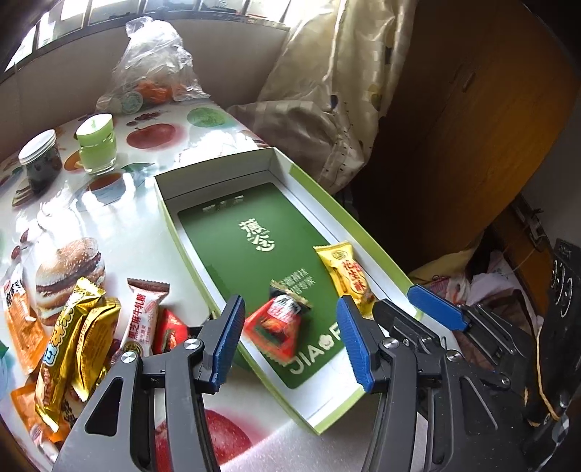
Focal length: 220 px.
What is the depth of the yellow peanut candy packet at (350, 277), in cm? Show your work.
Actual size ~ 2.8 cm
Opposite edges: (335, 286), (362, 271)
Size in pixels = sqrt((362 - 335)**2 + (286 - 271)**2) = 31 px
Depth = focal length * actual size / size in pixels = 220 * 2.8 / 31 = 19.9 cm
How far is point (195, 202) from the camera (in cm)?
21.3
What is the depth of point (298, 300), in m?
0.17
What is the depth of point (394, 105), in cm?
62.6
